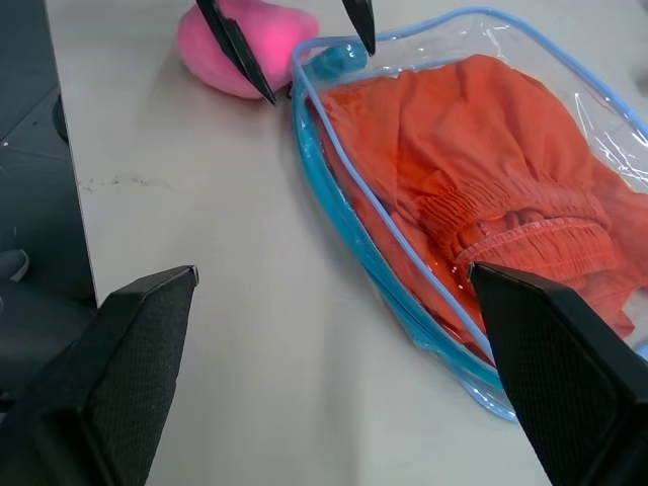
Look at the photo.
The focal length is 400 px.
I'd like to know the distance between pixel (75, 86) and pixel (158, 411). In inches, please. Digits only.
11.1
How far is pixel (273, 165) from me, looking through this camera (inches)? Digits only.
10.1
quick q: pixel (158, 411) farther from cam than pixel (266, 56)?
No
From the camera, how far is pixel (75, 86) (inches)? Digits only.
10.9
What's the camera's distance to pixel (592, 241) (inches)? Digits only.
8.4
